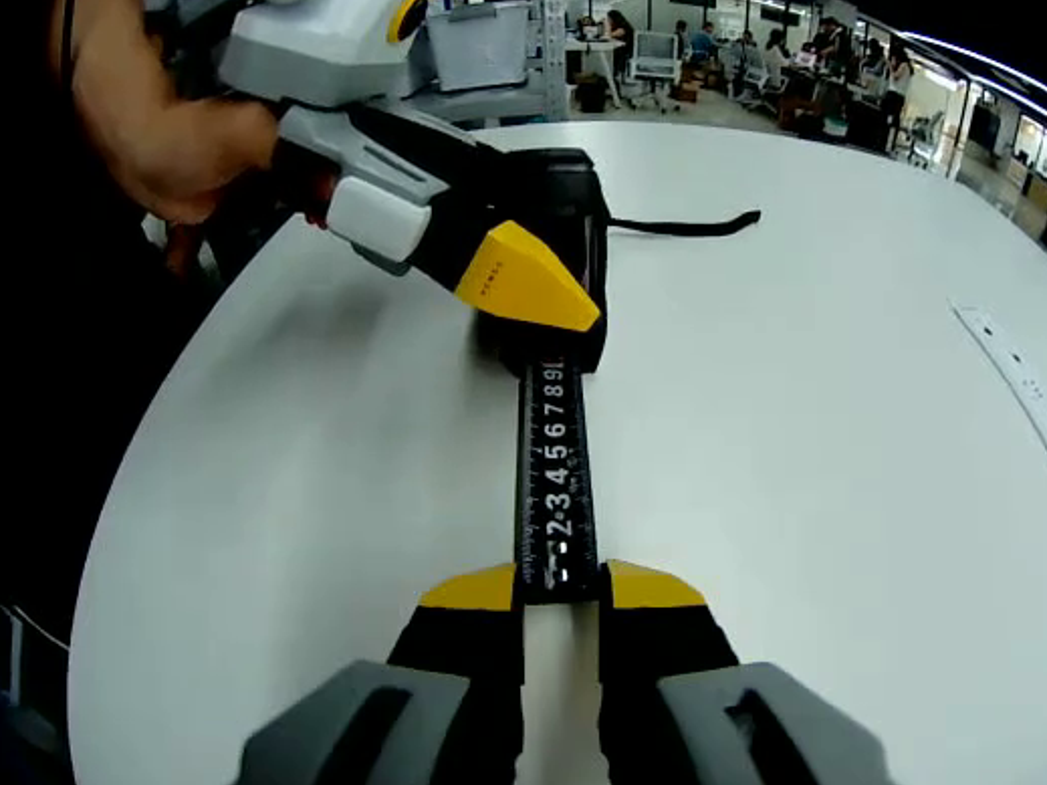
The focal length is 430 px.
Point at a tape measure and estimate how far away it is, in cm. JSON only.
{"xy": [555, 555], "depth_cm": 11.3}
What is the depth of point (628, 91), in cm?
356.7
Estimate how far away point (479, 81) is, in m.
1.003
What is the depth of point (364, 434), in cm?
16.6
